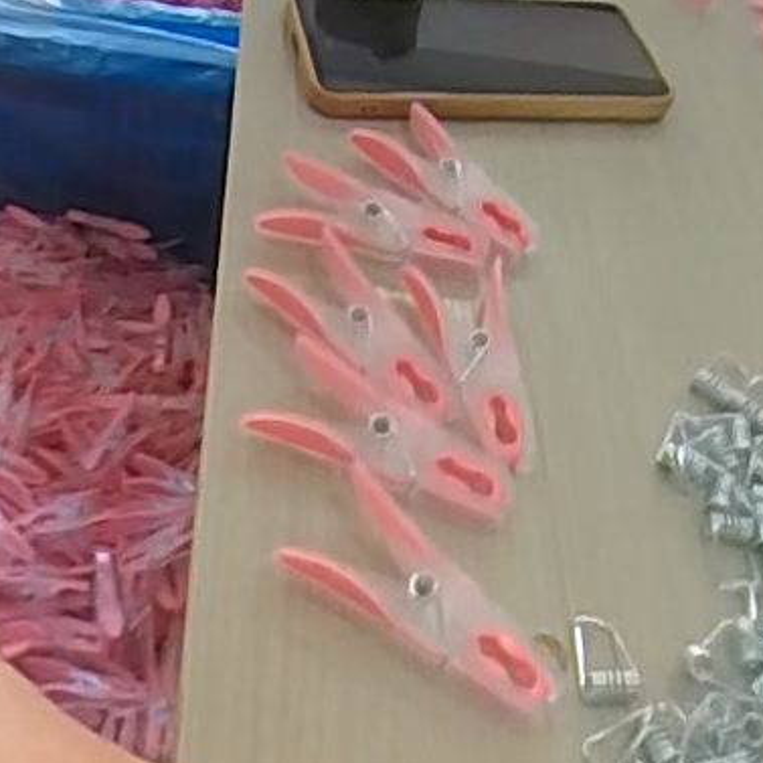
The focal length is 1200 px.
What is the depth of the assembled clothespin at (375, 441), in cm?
34.8
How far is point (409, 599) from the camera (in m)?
0.31
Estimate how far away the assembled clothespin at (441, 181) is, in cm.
43.8
